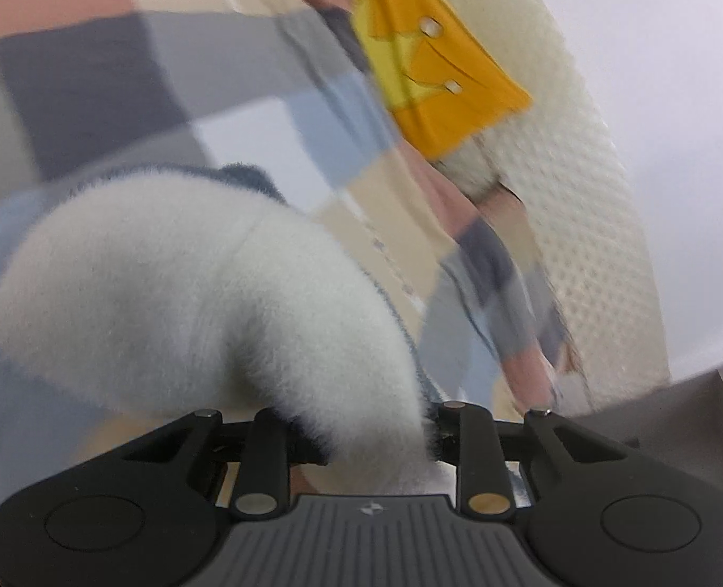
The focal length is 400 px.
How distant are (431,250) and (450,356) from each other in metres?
0.218

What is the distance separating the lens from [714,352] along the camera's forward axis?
116.4cm

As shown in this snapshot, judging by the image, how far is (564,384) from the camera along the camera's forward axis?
1352 mm

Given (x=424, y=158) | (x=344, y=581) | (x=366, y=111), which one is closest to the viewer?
(x=344, y=581)

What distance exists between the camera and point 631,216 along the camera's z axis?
101.6 centimetres

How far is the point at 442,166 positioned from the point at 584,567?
3.756 ft

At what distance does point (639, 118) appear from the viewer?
924mm

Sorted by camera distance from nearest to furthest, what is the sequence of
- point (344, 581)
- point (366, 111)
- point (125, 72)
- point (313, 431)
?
point (344, 581), point (313, 431), point (125, 72), point (366, 111)

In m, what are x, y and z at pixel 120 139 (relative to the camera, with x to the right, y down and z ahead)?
(-0.212, -0.135, 0.284)

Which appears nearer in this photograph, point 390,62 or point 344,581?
point 344,581

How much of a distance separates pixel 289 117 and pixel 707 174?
1.321 meters

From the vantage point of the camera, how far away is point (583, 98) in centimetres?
90.1

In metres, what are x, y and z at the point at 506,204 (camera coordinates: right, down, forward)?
(0.402, -0.250, 1.043)

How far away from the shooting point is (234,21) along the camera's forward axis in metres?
0.480

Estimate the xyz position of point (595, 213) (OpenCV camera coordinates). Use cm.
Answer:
(70.9, -24.7, 104.7)

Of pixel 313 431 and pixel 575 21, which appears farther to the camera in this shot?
pixel 575 21

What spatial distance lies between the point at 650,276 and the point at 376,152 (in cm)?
103.0

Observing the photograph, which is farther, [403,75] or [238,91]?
[403,75]

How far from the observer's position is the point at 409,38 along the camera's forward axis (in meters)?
0.824

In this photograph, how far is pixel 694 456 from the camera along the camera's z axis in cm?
118.6

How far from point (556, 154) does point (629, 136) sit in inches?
11.31

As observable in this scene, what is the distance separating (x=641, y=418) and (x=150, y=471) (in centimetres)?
188.7

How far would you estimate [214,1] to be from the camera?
1.473ft
